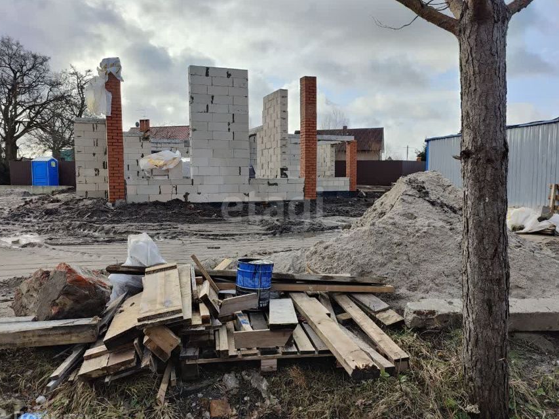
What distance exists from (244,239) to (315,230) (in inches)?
74.1

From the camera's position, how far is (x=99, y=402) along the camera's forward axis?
2.37 metres

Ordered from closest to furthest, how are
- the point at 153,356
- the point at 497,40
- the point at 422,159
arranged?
1. the point at 497,40
2. the point at 153,356
3. the point at 422,159

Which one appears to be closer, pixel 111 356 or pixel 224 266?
pixel 111 356

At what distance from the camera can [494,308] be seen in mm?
2287

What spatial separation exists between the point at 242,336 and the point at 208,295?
15.3 inches

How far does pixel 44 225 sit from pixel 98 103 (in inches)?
132

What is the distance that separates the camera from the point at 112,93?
34.4 ft

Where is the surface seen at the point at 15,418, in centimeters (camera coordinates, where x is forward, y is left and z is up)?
(230, 152, -120)

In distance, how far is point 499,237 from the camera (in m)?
2.24

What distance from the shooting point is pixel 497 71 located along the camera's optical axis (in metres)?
2.18

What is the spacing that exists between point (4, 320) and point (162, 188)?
831cm

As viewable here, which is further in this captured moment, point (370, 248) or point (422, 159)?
point (422, 159)

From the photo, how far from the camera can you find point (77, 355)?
2.65 metres

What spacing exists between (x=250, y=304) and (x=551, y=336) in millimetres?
2417

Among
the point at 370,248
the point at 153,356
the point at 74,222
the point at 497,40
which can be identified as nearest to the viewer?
the point at 497,40

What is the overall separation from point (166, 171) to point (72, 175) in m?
13.1

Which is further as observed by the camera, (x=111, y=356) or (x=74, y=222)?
(x=74, y=222)

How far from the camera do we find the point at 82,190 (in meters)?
12.2

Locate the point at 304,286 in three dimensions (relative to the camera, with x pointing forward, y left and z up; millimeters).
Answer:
(3578, -219, -681)

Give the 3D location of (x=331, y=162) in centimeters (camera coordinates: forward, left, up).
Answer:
(2089, -266, 241)

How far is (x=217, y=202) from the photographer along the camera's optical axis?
37.8 ft

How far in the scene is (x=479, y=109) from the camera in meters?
2.18
